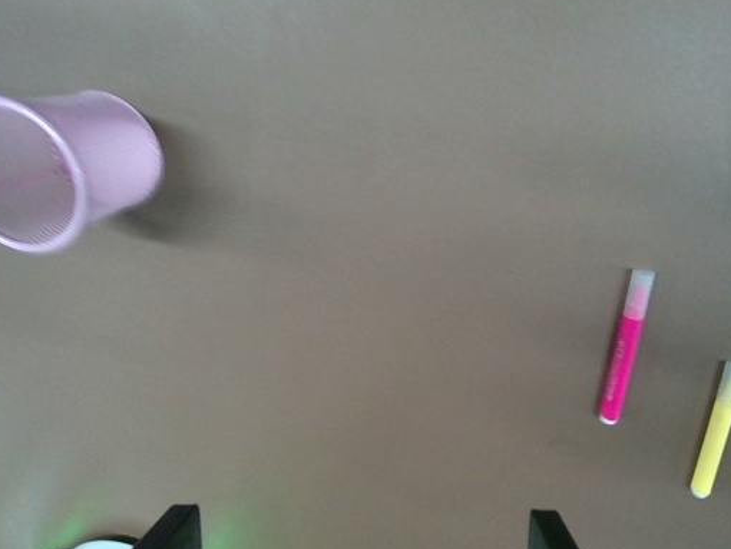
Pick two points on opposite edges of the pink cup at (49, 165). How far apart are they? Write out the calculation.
Actual span ≈ 9.3 cm
Endpoints: (48, 96), (52, 250)
Span in the image = √((52 − 48)² + (250 − 96)²) = 154 px
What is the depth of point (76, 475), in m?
0.56
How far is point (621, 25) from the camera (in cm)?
33.5
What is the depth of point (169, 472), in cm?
54.7
